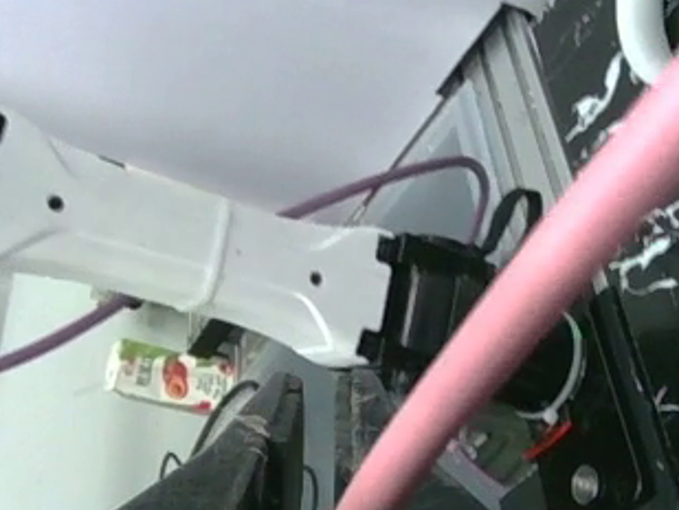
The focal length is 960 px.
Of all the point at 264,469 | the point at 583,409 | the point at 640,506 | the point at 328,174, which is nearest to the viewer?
the point at 264,469

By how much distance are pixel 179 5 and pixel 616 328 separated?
1.315 ft

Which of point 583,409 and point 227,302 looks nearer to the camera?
point 227,302

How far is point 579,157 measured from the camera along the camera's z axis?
1.958 ft

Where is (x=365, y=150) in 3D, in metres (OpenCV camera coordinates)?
(0.024, -0.090, 0.827)

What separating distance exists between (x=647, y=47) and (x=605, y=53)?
7.5 cm

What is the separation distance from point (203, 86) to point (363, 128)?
0.138 metres

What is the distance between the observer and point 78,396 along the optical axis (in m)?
2.473

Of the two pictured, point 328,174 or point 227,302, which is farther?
point 328,174

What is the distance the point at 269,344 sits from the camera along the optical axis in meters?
0.988

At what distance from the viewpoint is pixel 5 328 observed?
8.625 feet

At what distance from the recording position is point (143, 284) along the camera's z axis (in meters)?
0.419

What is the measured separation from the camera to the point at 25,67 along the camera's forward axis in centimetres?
74.7

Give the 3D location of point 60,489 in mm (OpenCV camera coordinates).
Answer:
(-680, 573, 2330)

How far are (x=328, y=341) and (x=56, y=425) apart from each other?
212.8cm

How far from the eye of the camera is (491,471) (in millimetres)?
583

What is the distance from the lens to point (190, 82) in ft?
2.504
